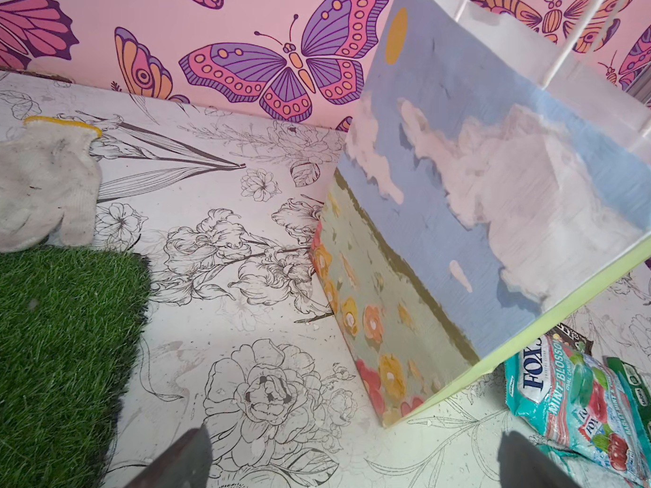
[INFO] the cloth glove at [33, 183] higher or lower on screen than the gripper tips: Higher.
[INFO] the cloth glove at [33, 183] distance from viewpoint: 334mm.
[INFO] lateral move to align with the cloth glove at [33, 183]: Left 341mm.
